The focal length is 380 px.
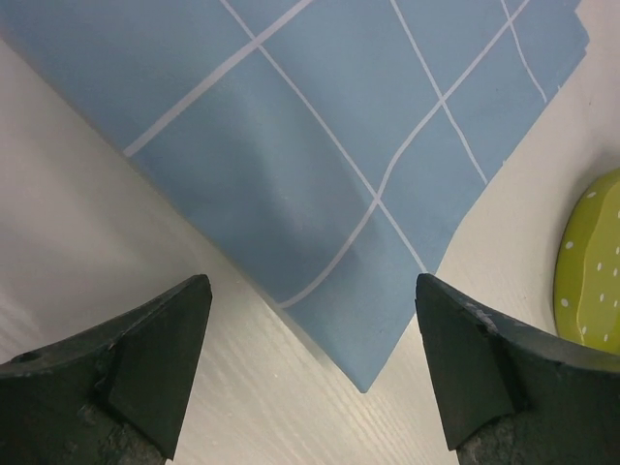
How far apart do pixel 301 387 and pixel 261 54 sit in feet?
0.485

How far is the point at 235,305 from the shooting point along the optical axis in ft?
0.512

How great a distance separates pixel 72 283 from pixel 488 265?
9.15 inches

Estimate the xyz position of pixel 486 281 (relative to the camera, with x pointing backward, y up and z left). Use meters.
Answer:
(-0.250, -0.033, -0.114)

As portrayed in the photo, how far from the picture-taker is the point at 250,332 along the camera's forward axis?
0.528 ft

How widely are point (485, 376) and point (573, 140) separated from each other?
0.931ft

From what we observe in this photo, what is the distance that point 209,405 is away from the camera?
0.508ft

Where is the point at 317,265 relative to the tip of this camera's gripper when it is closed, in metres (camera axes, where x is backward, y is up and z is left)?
(-0.021, 0.004, -0.003)

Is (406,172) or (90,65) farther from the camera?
(406,172)

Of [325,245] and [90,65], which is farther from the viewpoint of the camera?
[325,245]

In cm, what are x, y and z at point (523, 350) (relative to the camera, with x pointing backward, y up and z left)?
(-7.6, -2.4, -4.2)

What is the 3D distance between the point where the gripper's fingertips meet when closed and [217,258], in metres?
0.038

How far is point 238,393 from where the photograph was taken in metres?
0.161

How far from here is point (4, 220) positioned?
112mm

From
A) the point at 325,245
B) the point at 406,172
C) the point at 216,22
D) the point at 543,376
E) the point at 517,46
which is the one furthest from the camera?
the point at 517,46

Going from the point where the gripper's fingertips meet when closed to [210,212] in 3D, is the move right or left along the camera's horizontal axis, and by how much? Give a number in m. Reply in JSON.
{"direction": "left", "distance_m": 0.036}

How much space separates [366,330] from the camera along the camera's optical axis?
0.622ft

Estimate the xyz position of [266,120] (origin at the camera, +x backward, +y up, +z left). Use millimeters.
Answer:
(-152, 45, 20)

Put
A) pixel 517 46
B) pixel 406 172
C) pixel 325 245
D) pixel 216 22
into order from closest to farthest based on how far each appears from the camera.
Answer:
pixel 216 22 < pixel 325 245 < pixel 406 172 < pixel 517 46

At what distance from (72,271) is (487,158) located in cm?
22.6

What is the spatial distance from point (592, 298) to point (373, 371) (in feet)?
0.780

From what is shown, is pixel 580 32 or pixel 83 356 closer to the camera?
pixel 83 356

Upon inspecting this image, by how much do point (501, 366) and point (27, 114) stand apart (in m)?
0.143

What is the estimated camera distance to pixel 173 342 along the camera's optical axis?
0.110m

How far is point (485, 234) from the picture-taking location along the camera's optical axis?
0.244 metres

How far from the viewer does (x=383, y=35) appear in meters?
0.182

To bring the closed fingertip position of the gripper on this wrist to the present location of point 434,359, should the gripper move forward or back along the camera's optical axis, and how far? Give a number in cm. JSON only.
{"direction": "back", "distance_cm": 2.5}
